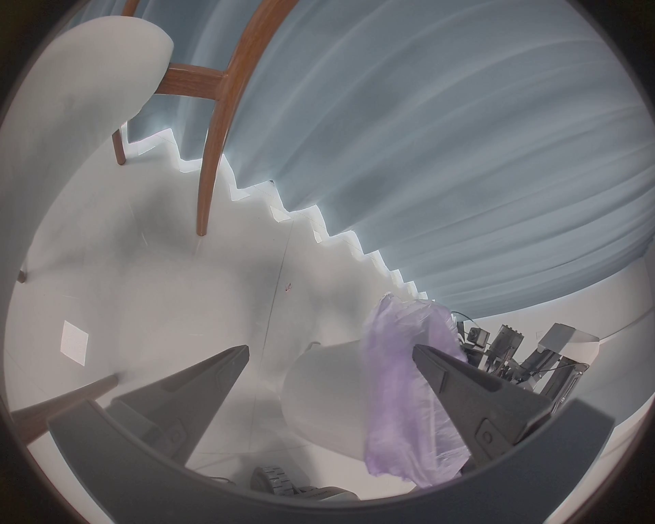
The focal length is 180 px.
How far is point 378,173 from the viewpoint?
1.658 ft

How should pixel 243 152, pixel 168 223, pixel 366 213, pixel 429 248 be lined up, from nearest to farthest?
pixel 168 223 < pixel 243 152 < pixel 366 213 < pixel 429 248

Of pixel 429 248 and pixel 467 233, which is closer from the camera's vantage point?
pixel 467 233

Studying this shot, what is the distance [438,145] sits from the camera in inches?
14.41

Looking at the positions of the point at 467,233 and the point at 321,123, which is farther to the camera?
the point at 467,233

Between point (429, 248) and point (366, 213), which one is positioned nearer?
point (366, 213)

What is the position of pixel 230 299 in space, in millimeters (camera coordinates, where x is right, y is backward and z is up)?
(-257, -430, -98)

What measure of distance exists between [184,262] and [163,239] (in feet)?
0.28

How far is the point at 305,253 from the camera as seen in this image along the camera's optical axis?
0.65 meters

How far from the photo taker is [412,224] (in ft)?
2.11

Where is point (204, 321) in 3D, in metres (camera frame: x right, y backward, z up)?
(-0.300, -0.371, -0.145)

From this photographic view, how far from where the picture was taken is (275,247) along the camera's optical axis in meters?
0.57

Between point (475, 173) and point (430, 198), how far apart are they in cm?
18.0

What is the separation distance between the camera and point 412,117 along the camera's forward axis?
0.30 m

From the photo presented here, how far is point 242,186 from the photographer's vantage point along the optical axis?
51.0 centimetres

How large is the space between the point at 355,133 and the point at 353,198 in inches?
10.01

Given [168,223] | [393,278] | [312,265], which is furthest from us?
[393,278]

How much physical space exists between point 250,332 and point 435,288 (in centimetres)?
116.7

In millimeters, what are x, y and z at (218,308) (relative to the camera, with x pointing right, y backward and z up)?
(-277, -403, -118)

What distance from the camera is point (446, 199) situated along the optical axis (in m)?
0.53

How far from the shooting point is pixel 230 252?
47.0cm

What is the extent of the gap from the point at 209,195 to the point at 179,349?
351mm

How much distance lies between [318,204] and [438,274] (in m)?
0.78
